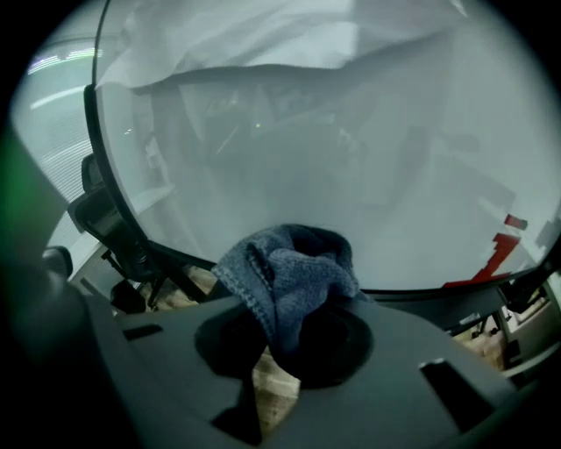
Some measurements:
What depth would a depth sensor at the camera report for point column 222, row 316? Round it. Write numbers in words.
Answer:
six centimetres
